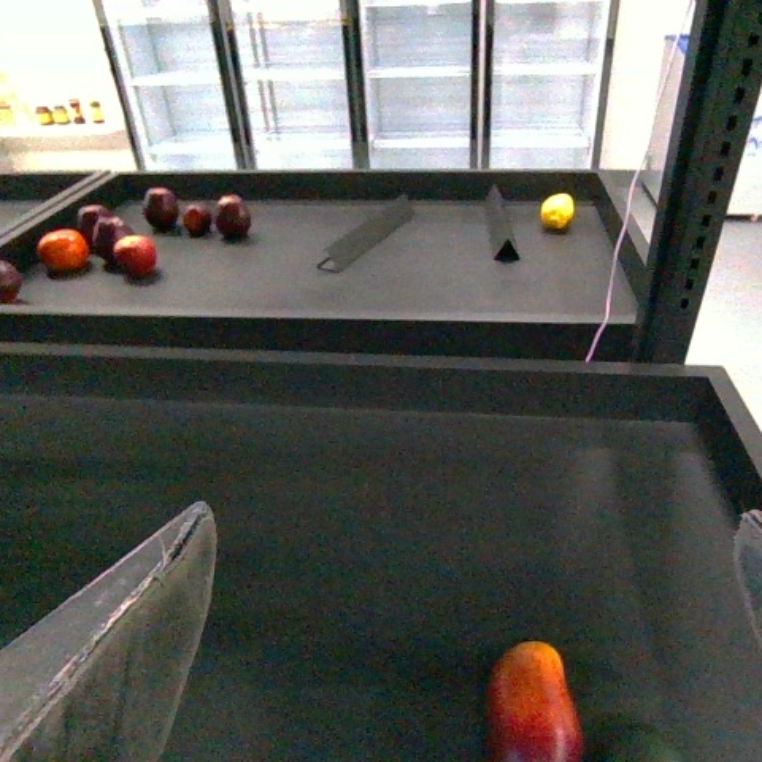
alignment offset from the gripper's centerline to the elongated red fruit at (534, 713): 7.0 centimetres to the right; 35.0 centimetres down.
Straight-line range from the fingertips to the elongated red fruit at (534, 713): 40.6 centimetres.
